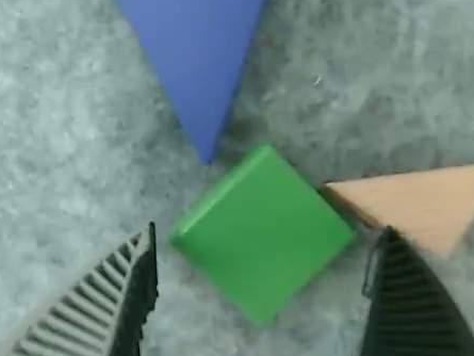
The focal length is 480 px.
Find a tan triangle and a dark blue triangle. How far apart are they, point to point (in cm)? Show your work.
Tan triangle: at (426, 204), depth: about 12.3 cm
Dark blue triangle: at (181, 7), depth: about 11.1 cm
Difference in the image plane: about 7.7 cm
Depth difference = 12.3 - 11.1 = 1.2 cm
Straight-line distance = sqrt(difference in the image plane^2 + depth difference^2) = sqrt(7.7^2 + 1.2^2) = 7.8 cm
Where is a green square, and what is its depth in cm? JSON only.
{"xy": [263, 230], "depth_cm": 12.2}
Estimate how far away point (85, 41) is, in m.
0.121
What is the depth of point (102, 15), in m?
0.120
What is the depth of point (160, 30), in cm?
11.2
